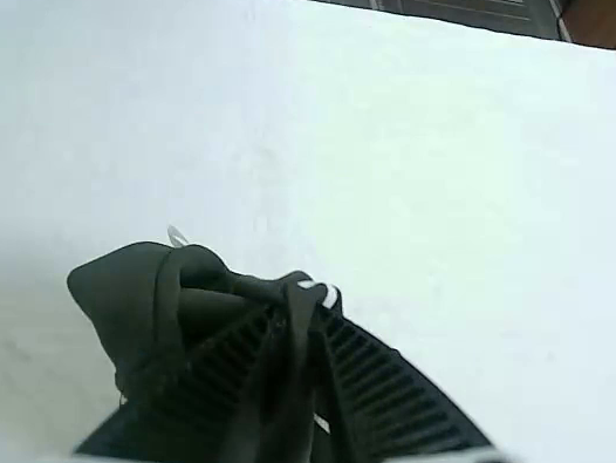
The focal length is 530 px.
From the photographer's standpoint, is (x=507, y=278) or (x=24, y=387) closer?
(x=24, y=387)

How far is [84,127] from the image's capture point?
1.178 feet

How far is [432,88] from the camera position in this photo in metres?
0.46

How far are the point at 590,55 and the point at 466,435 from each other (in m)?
0.57

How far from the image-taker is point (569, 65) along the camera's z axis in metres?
0.52

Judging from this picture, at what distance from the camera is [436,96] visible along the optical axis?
0.46 m

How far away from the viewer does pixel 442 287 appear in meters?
0.37

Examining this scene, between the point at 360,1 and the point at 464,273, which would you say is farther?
the point at 360,1

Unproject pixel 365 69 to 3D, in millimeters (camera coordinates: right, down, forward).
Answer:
(49, -138, 449)

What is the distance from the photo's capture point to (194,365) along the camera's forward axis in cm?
10.4

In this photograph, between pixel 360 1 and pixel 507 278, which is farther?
pixel 360 1

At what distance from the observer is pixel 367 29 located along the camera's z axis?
472 millimetres

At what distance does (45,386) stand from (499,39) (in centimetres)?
48.0

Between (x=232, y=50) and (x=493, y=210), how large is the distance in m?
0.24

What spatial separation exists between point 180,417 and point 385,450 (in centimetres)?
3.5

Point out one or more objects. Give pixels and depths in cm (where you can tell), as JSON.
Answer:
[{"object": "white table", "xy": [411, 131], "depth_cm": 43.0}, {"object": "black shirt", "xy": [145, 294]}]

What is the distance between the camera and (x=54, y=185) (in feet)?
1.10

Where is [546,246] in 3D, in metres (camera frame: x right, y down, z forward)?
(0.187, 0.012, 0.408)
